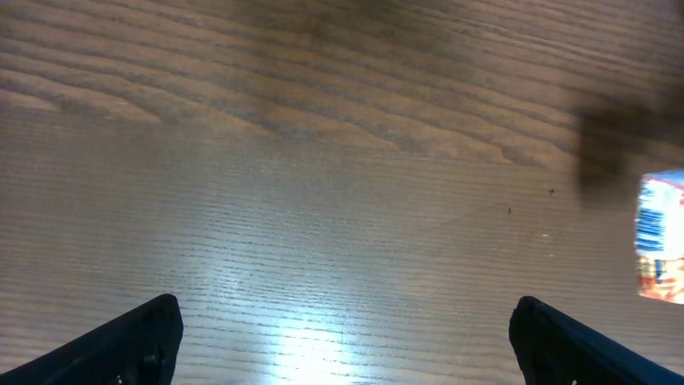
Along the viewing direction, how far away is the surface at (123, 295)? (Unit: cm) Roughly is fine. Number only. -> 24
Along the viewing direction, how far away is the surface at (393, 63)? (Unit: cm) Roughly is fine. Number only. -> 24
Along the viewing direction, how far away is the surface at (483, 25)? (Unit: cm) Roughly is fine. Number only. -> 25
